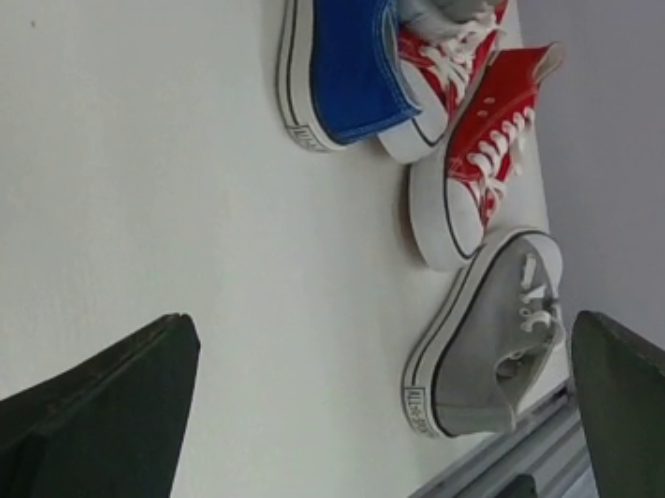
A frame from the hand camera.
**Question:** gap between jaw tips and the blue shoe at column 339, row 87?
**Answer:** It's 29.3 centimetres.

